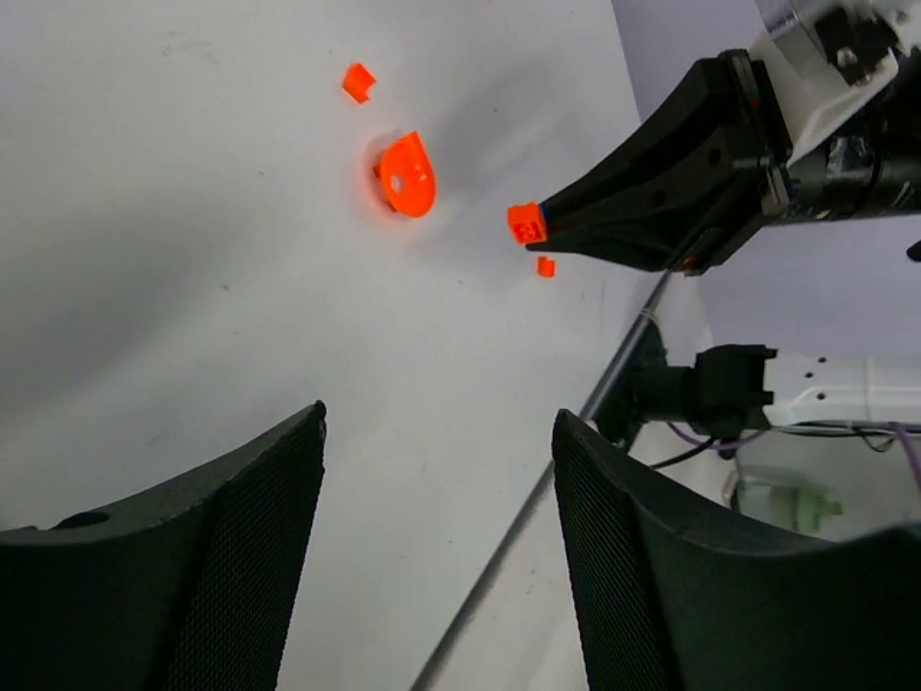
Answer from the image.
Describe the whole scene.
A wrist camera looks down at a white tabletop, with two black gripper fingers spread apart at the bottom of the view. Another black gripper reaches in from the upper right beside a few small bright orange pieces, one of them curved with a hole in it. Further right, past the edge of the table, there is more robot equipment, some cables and a blurry pale green object.
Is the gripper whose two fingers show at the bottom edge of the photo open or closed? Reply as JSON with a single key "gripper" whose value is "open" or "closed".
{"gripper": "open"}
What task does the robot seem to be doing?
Picking up small orange pieces
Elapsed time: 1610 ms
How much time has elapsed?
The elapsed time is 1610 ms.
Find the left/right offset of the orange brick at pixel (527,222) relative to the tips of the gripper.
right: 0.040m
